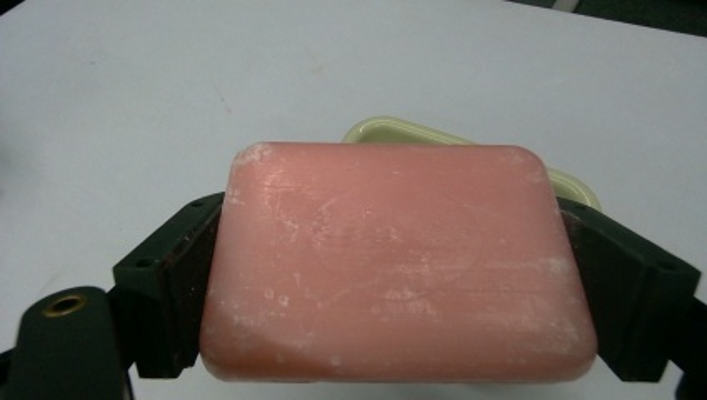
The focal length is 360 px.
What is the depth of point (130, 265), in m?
0.063
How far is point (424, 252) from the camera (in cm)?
7.2
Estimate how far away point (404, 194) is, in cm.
7.9
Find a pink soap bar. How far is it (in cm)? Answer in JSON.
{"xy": [396, 275], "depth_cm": 7.0}
